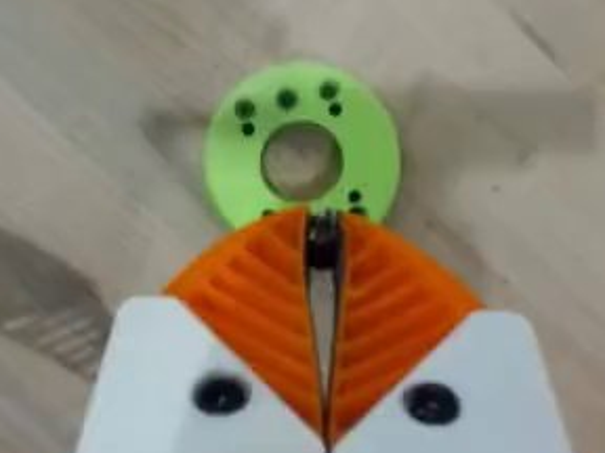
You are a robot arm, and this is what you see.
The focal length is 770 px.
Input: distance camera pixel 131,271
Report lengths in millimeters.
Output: It's roughly 371 millimeters from the lens.
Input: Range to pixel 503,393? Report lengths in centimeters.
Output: It's about 12.2 centimeters away.
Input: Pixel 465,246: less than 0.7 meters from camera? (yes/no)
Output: yes
